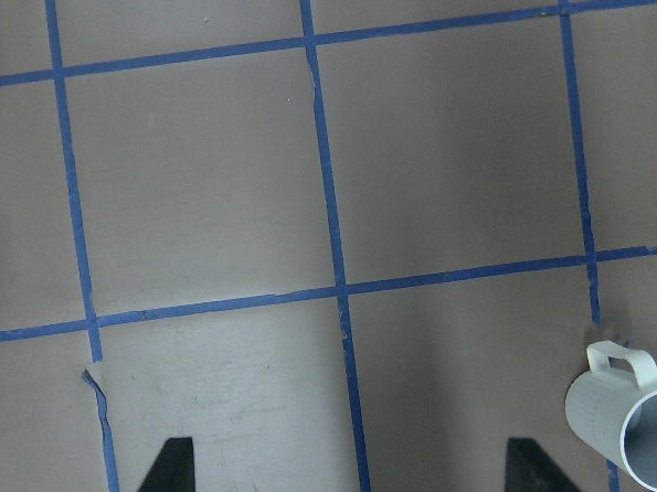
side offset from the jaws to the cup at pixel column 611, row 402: right 23.9 centimetres
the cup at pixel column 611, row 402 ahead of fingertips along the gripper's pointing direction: 25.9 centimetres
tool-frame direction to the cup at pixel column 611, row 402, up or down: down
